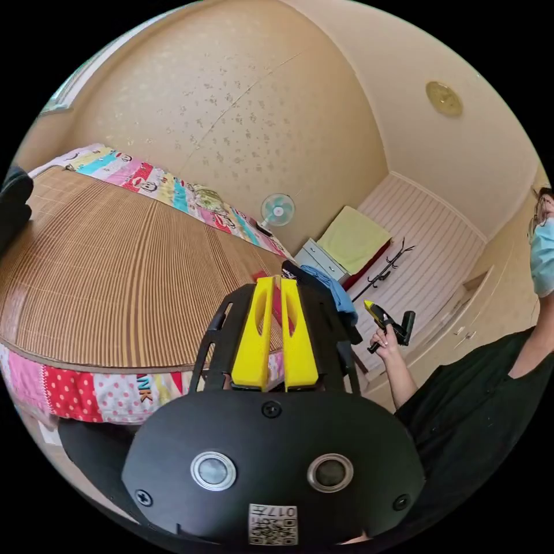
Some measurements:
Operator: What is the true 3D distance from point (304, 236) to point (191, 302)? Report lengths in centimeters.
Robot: 237.3 centimeters
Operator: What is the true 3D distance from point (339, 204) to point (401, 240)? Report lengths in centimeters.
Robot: 119.2 centimeters
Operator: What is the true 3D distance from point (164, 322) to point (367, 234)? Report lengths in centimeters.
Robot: 261.4 centimeters
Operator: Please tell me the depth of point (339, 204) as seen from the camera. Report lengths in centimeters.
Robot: 244.3 centimeters
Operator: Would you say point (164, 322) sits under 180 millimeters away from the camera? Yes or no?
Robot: No
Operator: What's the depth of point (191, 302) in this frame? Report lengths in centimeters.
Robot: 42.5 centimeters
